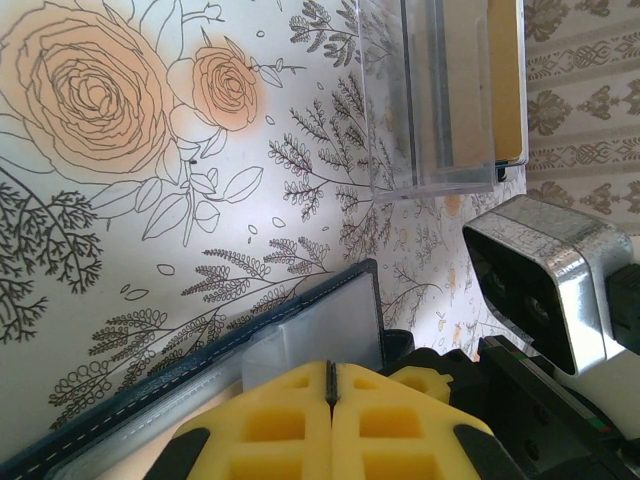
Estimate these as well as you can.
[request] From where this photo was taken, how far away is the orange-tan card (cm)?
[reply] It's roughly 16.6 cm from the lens.
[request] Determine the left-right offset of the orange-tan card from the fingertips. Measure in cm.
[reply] 7.6 cm right, roughly.
